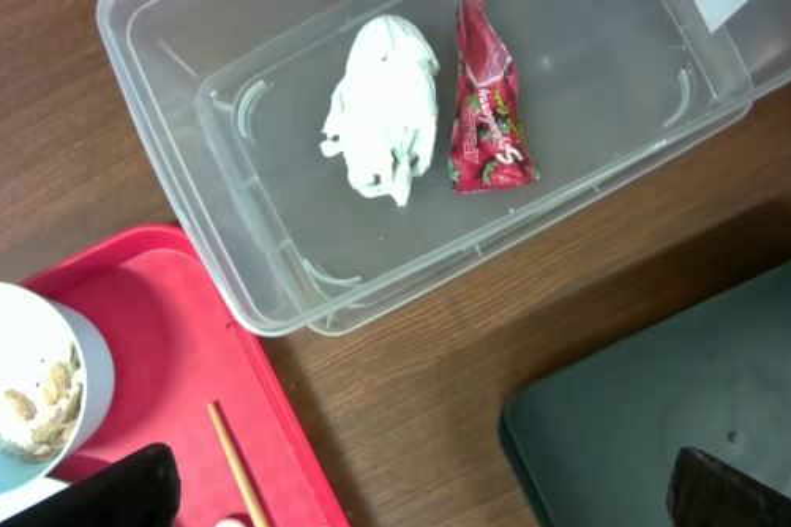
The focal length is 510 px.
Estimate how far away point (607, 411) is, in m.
0.317
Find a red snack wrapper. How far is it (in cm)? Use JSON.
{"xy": [488, 158], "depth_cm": 31.0}
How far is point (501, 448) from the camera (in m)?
0.318
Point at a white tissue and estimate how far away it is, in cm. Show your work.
Pixel: (384, 108)
Opposite edges: (334, 93), (434, 121)
Size in the image = sqrt((434 - 334)**2 + (121 - 93)**2) = 104 px
Real size ~ 6.2 cm
Depth = focal length * real size / size in the image = 510 * 6.2 / 104 = 30.4 cm
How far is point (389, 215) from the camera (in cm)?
32.5
